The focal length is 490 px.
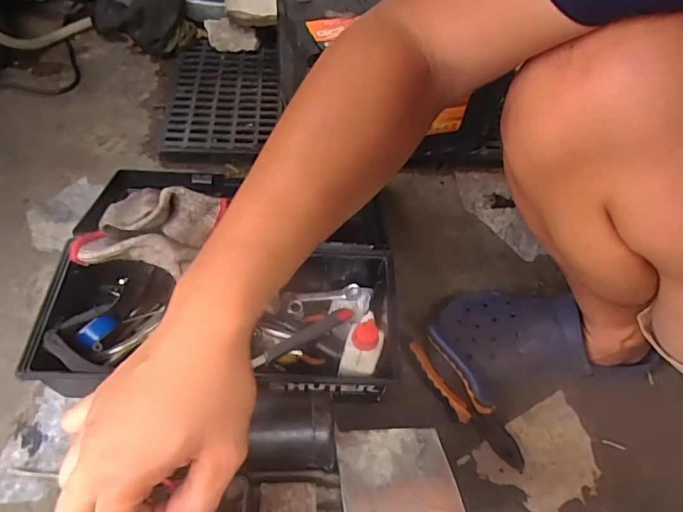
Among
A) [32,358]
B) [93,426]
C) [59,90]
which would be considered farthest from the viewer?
[59,90]

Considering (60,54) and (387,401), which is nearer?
(387,401)

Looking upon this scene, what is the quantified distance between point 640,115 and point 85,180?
732 millimetres

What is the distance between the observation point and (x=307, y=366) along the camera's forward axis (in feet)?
1.83

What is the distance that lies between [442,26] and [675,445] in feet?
1.84

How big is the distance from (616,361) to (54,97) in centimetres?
95.2

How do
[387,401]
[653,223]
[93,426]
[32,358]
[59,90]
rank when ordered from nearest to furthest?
[93,426], [653,223], [32,358], [387,401], [59,90]

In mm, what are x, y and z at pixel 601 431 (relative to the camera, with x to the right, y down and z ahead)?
(306, 206, 572)

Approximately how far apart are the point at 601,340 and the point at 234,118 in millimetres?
622

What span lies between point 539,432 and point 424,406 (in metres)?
0.14

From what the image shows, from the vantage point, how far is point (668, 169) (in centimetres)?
26.5

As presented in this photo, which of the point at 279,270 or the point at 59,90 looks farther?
the point at 59,90

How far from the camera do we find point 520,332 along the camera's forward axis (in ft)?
1.88

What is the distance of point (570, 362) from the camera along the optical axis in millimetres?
551

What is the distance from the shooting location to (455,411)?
55.1 cm

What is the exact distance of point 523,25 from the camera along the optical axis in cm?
26.3

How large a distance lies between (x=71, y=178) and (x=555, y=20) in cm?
71.0

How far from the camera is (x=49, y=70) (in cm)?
87.0

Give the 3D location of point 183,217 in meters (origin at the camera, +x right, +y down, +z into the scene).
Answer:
(-0.166, -0.040, 0.512)

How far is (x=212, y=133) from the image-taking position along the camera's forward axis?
77.9cm

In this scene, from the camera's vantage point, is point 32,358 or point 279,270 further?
point 32,358

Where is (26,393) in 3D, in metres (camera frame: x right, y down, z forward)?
(-0.353, 0.154, 0.545)

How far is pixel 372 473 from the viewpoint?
377mm
